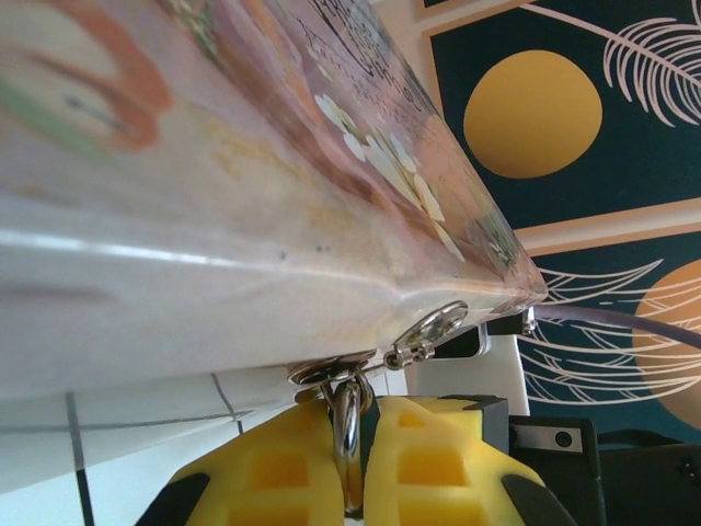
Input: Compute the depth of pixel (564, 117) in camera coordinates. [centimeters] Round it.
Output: Approximately 59 centimeters.
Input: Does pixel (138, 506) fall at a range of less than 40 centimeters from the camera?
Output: Yes.
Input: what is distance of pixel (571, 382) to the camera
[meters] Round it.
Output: I'd say 0.61 meters.
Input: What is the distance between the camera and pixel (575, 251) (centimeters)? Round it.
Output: Around 60 centimeters.
